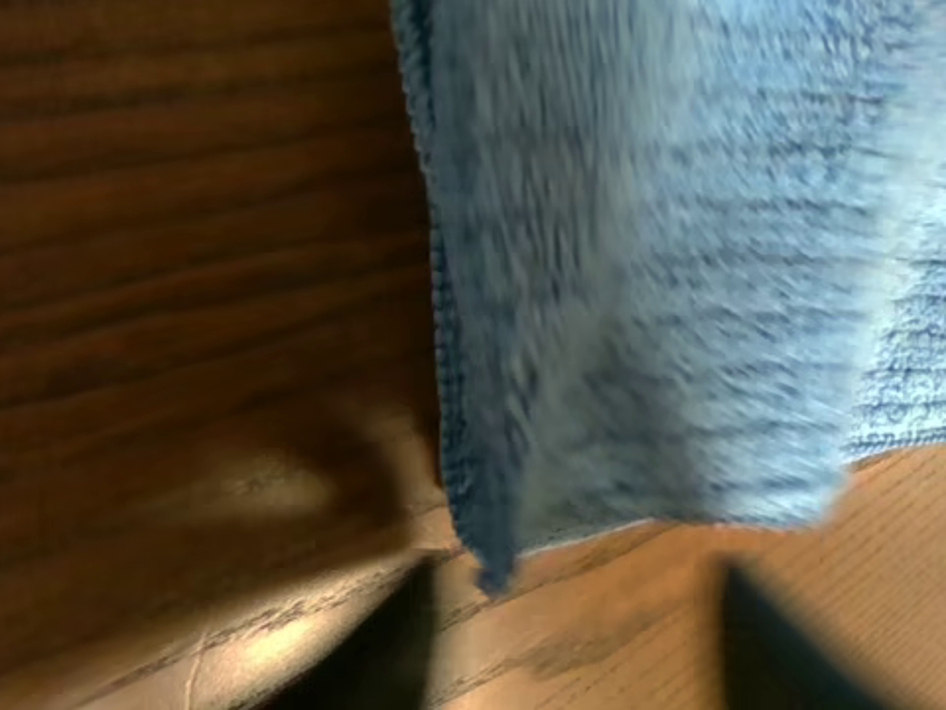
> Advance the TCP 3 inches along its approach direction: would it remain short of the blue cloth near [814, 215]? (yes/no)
No.
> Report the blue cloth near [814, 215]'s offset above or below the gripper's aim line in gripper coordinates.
1.8 inches up.
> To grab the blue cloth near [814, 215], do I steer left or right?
Right.
